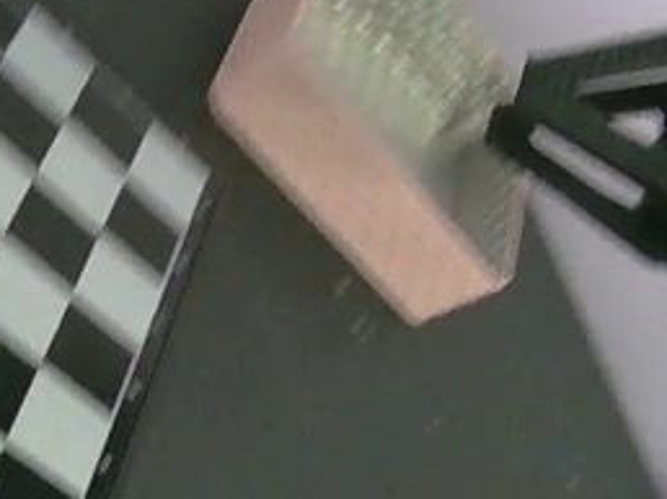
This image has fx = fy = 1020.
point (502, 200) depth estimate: 58.7 centimeters
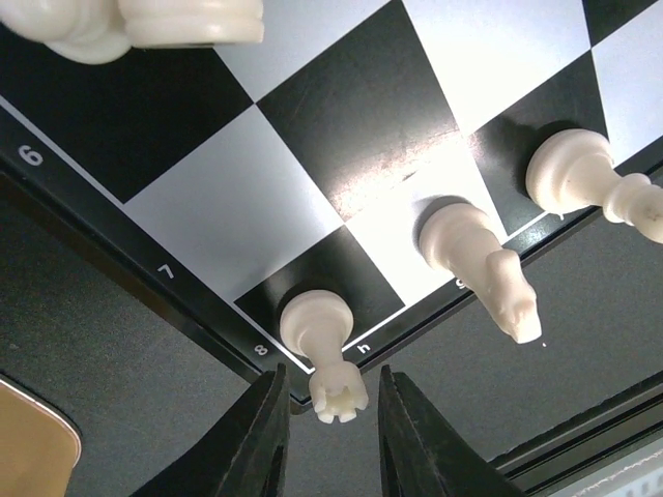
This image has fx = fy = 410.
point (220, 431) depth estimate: 6.2 centimeters
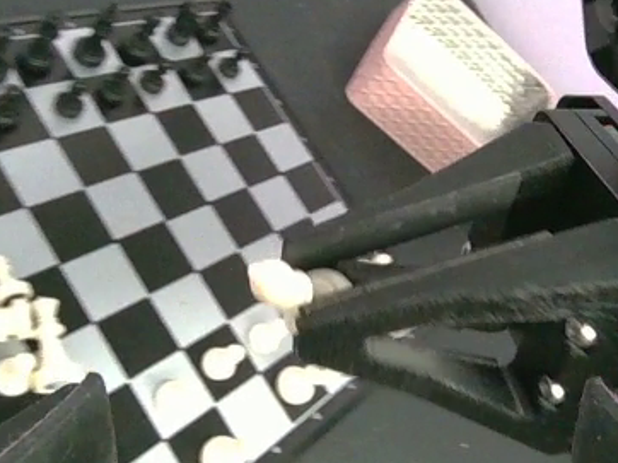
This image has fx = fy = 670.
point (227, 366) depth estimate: 33.8 centimeters
